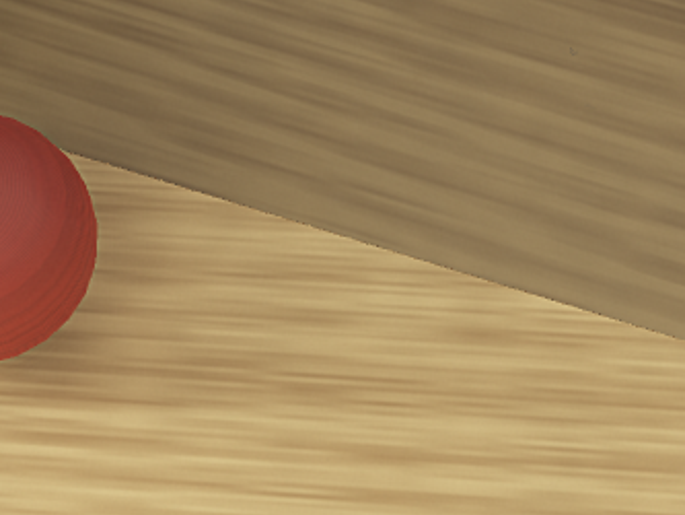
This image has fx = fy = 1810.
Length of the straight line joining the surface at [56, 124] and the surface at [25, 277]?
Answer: Measured in 3D, the distance from the surface at [56, 124] to the surface at [25, 277] is 8.2 cm.
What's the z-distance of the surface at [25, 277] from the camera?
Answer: The surface at [25, 277] appears at a camera distance of 43.1 cm.
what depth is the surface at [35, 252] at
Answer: The scene depth at the surface at [35, 252] is 43.1 cm.
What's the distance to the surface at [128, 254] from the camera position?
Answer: The distance from the camera to the surface at [128, 254] is 48.3 cm.
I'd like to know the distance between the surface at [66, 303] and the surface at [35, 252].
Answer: The straight-line distance between the surface at [66, 303] and the surface at [35, 252] is 2.0 cm.
